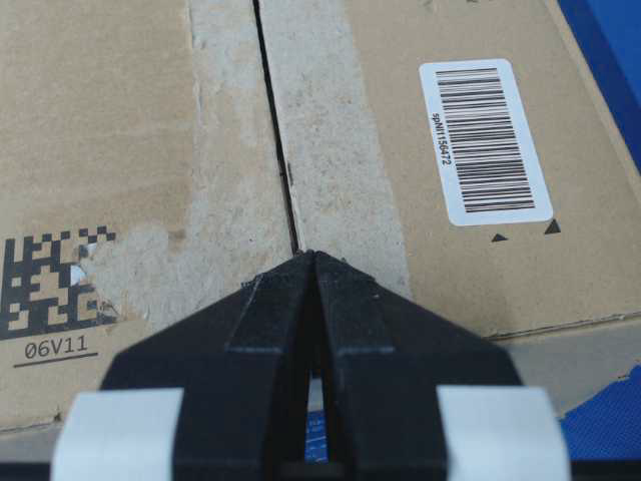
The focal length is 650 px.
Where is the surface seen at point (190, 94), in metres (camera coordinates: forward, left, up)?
(0.197, 0.038, 0.047)

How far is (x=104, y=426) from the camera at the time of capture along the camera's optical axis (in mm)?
79

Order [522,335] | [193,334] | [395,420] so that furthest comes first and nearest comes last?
[522,335], [193,334], [395,420]

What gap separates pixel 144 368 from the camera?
9.2cm

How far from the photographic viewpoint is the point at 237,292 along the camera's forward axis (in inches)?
5.15

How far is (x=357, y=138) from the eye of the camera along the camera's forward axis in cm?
18.5

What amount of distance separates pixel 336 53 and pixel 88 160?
0.263ft

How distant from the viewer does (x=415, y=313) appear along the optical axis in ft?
0.380

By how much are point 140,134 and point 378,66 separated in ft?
0.242

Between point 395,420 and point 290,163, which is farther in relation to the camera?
point 290,163

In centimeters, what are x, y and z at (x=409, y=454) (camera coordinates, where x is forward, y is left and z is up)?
(7.8, -1.1, -2.5)

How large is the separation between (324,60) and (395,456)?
14.6 centimetres

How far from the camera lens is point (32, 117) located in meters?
0.192

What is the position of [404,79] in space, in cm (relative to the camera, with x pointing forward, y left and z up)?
(19.5, -2.6, 5.1)

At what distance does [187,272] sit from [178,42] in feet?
0.266

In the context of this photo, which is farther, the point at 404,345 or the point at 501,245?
the point at 501,245

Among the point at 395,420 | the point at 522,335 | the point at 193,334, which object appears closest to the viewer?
the point at 395,420

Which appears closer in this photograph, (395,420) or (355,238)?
(395,420)

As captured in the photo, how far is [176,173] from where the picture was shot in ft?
0.603

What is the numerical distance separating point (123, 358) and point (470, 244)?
0.334 ft

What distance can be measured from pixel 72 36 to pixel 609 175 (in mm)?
167

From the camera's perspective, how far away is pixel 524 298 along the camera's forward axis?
16.2 centimetres

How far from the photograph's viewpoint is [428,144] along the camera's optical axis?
0.184 metres
